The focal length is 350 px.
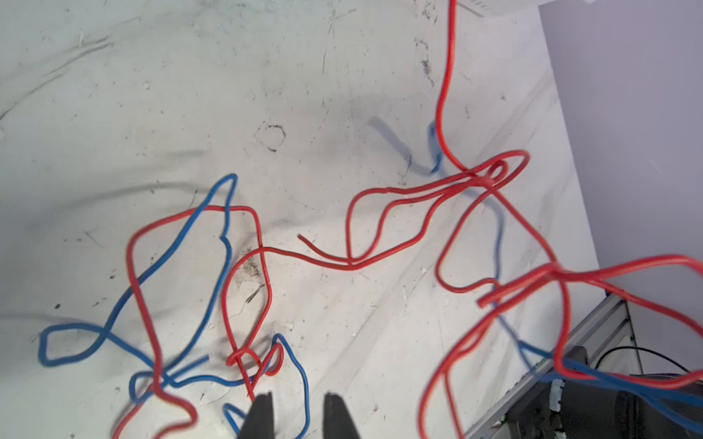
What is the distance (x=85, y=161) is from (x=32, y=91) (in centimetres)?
3.9

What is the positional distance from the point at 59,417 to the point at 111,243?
7.7 centimetres

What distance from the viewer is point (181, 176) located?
196 millimetres

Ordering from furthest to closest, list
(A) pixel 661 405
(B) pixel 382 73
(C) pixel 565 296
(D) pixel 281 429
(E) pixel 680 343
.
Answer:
1. (E) pixel 680 343
2. (C) pixel 565 296
3. (A) pixel 661 405
4. (B) pixel 382 73
5. (D) pixel 281 429

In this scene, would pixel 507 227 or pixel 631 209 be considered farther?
pixel 631 209

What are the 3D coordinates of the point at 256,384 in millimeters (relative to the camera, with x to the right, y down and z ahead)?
(-59, 94, 211)

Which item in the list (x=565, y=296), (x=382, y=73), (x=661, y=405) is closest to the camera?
(x=382, y=73)

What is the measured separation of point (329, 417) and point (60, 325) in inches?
5.70

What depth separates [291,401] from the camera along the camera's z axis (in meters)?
0.23

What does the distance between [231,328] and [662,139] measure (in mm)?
682

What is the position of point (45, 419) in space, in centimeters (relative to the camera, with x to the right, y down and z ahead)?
(-13.8, 8.4, 14.1)

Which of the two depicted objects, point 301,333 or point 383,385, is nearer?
point 301,333

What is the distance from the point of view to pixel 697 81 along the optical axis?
22.22 inches

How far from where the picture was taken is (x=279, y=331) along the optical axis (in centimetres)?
22.6

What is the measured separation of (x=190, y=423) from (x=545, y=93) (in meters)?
0.62

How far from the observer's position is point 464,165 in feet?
1.32

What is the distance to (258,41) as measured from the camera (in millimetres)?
246

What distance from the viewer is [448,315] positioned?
345 mm

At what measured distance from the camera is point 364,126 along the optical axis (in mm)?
306

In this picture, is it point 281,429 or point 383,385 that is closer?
point 281,429

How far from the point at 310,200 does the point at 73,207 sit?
14.6 cm

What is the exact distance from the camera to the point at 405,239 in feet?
1.05

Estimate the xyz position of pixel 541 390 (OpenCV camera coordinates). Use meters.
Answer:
(0.204, 0.175, 0.422)
